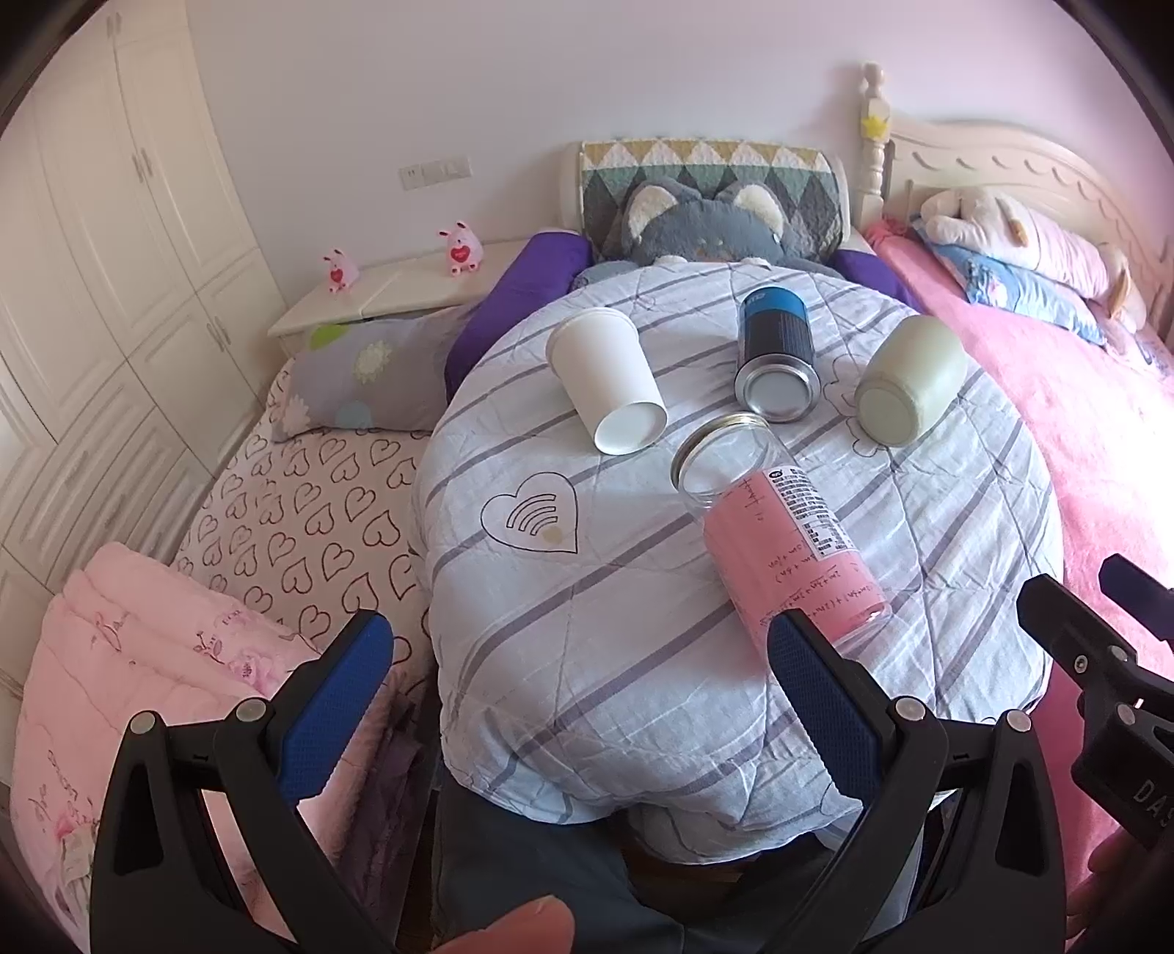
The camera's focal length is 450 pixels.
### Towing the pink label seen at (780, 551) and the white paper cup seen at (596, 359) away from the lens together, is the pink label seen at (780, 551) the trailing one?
yes

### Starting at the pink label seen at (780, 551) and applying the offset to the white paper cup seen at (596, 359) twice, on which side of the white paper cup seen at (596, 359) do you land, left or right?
left

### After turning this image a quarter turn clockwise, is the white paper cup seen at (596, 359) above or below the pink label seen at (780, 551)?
above

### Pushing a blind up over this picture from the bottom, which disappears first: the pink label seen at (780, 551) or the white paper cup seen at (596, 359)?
the pink label

